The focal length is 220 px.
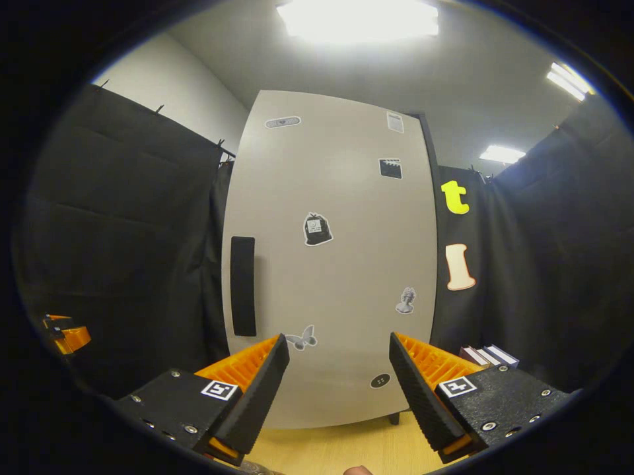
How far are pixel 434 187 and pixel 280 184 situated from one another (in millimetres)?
278

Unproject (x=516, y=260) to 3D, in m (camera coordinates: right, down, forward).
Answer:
(0.996, 0.129, 0.705)

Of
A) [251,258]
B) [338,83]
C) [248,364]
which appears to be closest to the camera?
[248,364]

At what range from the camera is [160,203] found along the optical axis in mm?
998

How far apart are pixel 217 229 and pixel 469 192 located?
155.9 centimetres

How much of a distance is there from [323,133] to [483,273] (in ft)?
3.687

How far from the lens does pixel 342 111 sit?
0.328 meters

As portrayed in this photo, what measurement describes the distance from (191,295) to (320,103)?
1.079 m

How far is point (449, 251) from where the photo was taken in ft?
3.212

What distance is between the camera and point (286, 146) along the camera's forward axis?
0.996 feet

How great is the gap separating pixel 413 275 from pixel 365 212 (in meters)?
0.142

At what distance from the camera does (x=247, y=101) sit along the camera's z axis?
1868mm

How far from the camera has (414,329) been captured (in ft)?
1.004

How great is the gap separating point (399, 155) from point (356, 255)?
22.4cm

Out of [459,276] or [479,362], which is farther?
[459,276]

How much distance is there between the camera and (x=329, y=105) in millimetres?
325

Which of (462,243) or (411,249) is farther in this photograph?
(462,243)

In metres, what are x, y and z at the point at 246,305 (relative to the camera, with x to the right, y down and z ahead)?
(-0.096, 0.101, 0.258)

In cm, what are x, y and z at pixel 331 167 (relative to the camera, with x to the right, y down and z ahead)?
(2.0, -12.4, 31.1)

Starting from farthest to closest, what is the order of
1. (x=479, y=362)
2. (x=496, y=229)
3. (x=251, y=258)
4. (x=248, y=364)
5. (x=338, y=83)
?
1. (x=338, y=83)
2. (x=496, y=229)
3. (x=479, y=362)
4. (x=251, y=258)
5. (x=248, y=364)

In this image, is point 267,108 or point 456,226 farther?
point 456,226

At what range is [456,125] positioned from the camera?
1.734 meters

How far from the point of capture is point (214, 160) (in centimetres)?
119.9
